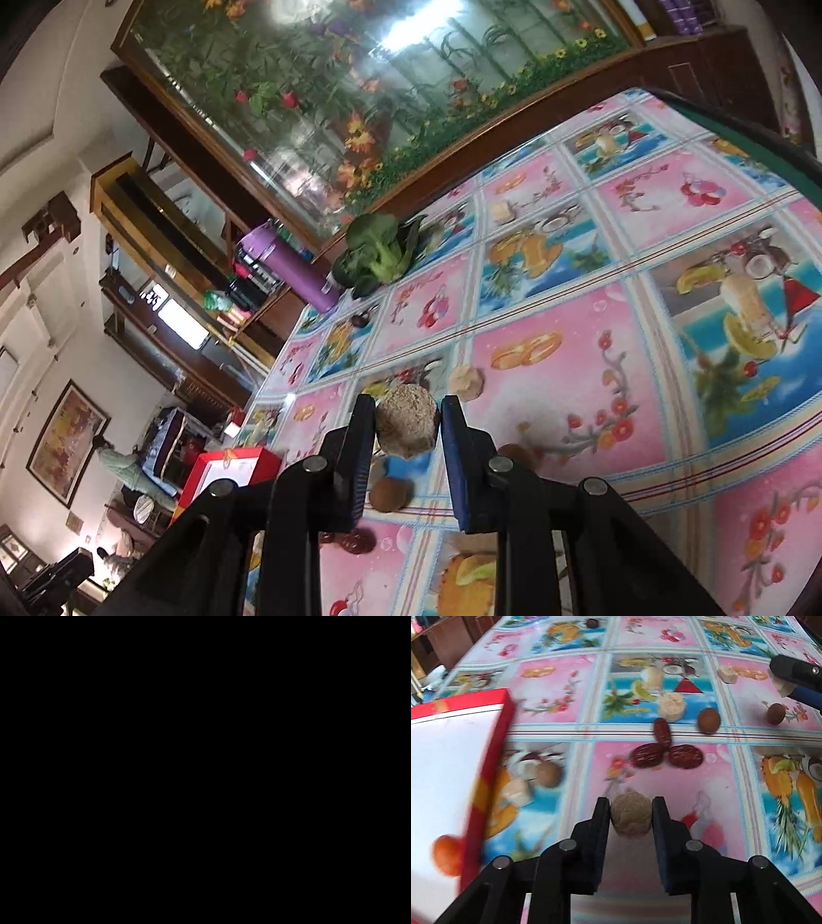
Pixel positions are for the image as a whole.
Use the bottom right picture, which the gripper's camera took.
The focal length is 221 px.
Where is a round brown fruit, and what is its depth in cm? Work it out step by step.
Position in the image: (708, 719)
Edge pixels: (708, 707), (708, 734)
Size in pixels = 734 − 707 = 27 px
Physical size ≈ 2.4 cm
Distance from the camera = focal length × physical size / size in pixels = 221 × 2.4 / 27 = 19.6 cm
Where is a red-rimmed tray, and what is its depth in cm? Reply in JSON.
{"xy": [488, 760], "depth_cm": 16.6}
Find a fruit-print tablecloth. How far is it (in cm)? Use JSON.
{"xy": [721, 785], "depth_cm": 16.8}
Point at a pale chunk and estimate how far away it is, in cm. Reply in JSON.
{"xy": [519, 794], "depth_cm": 15.6}
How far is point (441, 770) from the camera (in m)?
0.177
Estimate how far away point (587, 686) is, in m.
0.246
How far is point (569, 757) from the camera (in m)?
0.191
